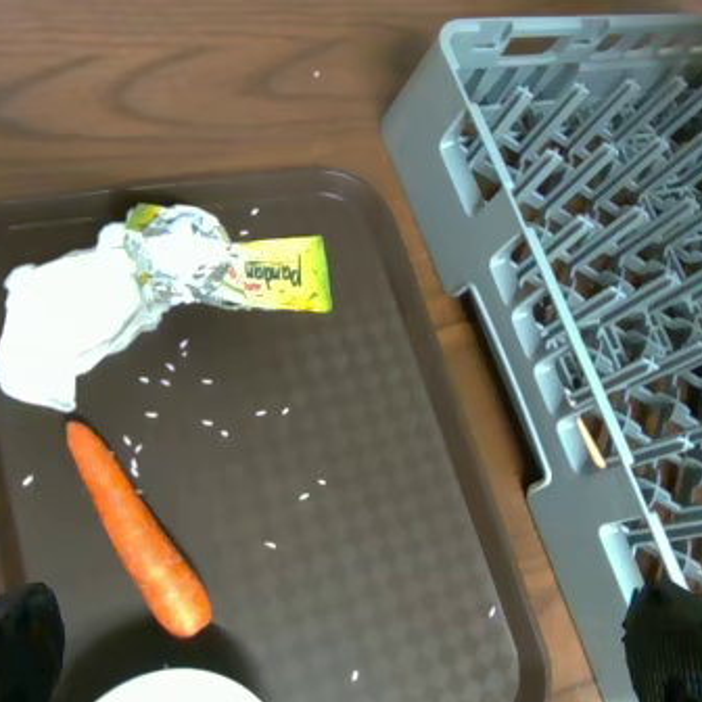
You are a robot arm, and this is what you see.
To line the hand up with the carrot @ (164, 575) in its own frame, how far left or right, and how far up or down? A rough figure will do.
Left 10 cm, down 18 cm.
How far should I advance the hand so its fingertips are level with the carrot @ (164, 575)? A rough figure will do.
~21 cm.
